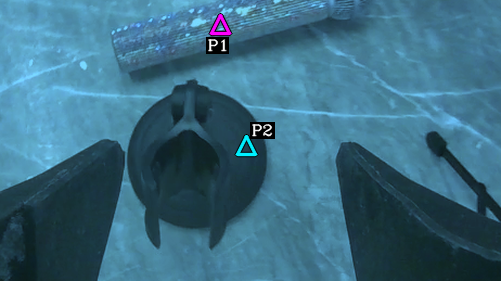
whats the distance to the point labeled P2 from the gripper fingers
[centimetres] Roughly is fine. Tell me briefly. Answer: The fingertips are 24 cm from the point labeled P2.
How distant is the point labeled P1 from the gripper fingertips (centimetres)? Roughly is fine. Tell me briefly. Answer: Roughly 26 cm.
